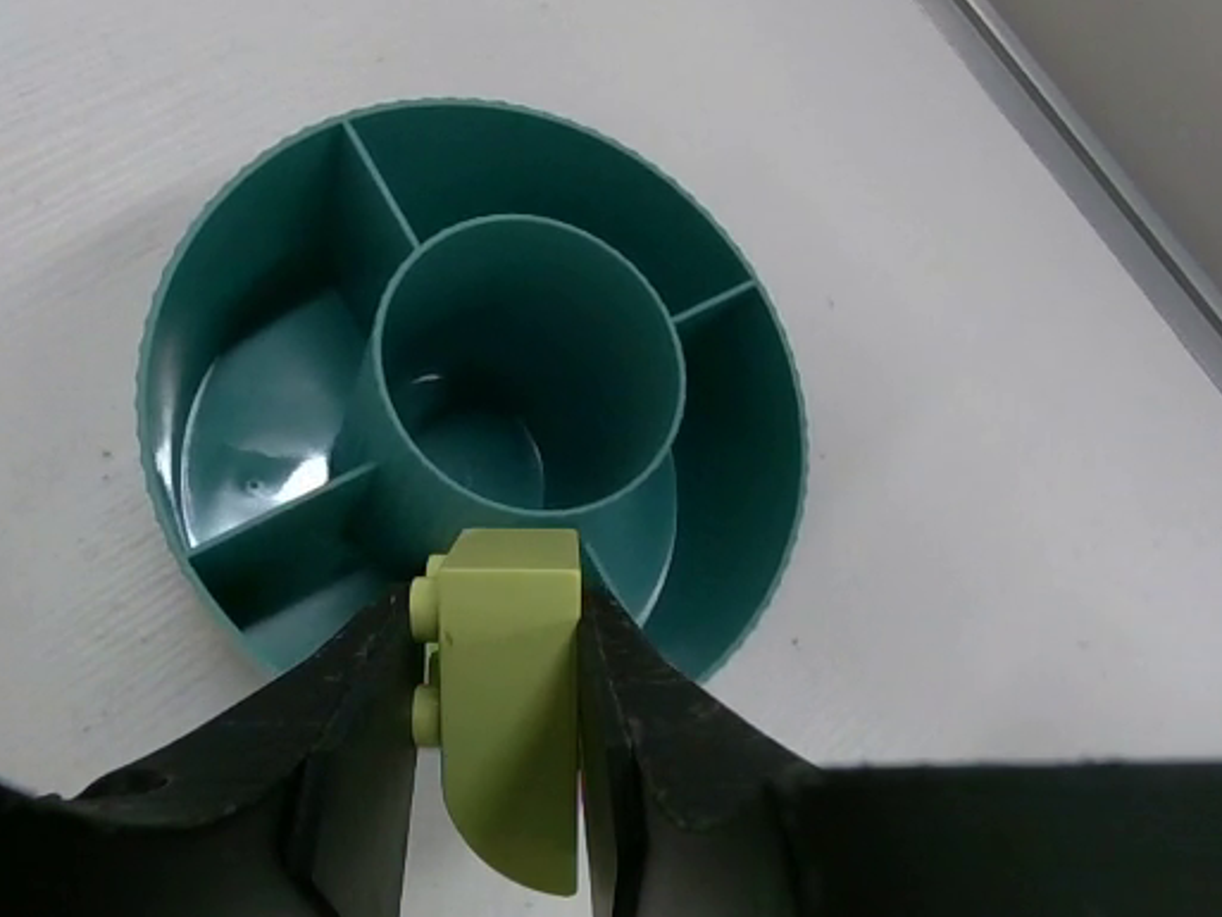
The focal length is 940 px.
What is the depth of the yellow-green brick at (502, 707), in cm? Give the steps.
Real size ≈ 5.1 cm
Opposite edges: (500, 872), (505, 529)
Size in pixels = √((505 - 500)² + (872 - 529)²) = 343 px
Distance = focal length · real size / size in pixels = 940 · 5.1 / 343 = 14.0 cm
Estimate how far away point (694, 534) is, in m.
0.263
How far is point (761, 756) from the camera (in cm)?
8.0
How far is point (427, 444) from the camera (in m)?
0.266
